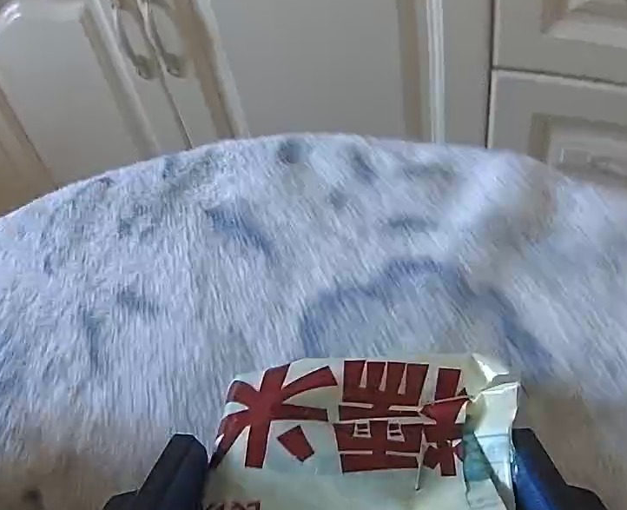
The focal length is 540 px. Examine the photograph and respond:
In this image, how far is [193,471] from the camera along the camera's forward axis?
0.318 ft

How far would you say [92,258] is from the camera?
0.181 meters

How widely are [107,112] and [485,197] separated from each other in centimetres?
66.5

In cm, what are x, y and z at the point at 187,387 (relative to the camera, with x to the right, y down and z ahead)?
(-3.5, 3.6, 14.2)

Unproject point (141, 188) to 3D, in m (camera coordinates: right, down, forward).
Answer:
(-0.067, -0.027, 0.200)

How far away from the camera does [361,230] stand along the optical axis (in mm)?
167

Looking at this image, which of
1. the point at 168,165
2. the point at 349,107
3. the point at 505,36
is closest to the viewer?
the point at 168,165

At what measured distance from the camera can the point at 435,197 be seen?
0.170 meters

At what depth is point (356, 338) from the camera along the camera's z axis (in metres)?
0.142

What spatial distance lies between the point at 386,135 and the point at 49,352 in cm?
52.3

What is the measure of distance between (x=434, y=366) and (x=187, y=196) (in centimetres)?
11.7

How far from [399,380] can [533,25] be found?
1.549 feet

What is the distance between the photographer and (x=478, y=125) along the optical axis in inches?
22.53

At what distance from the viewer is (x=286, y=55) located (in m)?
0.568

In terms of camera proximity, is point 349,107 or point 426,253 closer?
point 426,253

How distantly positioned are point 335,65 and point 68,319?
0.470m

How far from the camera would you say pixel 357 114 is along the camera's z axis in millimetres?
610

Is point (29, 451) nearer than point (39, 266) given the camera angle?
Yes

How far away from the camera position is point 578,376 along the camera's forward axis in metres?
0.122

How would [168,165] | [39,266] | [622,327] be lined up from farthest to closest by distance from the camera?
1. [168,165]
2. [39,266]
3. [622,327]

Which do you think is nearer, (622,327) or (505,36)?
(622,327)

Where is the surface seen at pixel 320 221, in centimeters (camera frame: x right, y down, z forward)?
(0.2, -1.1, 17.2)

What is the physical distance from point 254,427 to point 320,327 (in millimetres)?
46
